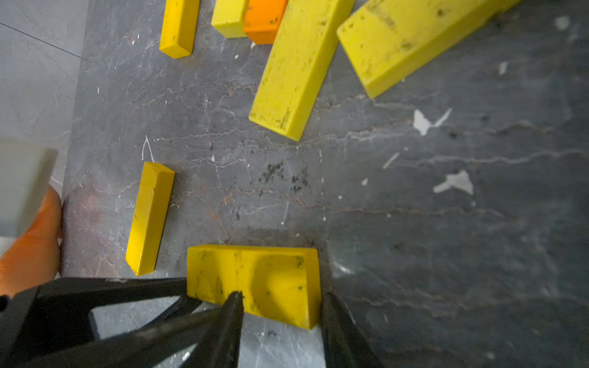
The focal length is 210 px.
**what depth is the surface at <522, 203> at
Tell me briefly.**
6.3 cm or so.

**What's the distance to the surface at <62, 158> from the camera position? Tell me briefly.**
About 42.9 cm from the camera.

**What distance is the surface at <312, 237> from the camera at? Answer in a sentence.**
The depth is 10.2 cm.

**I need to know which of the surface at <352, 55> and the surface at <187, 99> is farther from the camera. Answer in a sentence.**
The surface at <187, 99> sits farther back.

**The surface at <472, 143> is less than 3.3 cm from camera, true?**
No.

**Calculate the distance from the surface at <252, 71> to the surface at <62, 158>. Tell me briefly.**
About 53.2 cm apart.

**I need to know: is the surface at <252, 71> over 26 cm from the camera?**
No.

